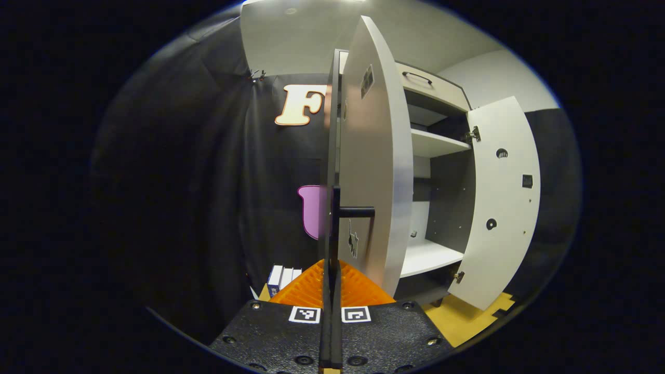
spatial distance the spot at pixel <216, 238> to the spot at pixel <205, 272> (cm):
16.2
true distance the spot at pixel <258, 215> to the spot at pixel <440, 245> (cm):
82.4
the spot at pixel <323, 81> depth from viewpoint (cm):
72.5
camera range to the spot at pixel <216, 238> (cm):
48.8
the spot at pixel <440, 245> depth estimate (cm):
55.3
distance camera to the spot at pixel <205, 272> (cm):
37.7
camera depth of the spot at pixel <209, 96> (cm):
34.9
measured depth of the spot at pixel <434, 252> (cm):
49.7
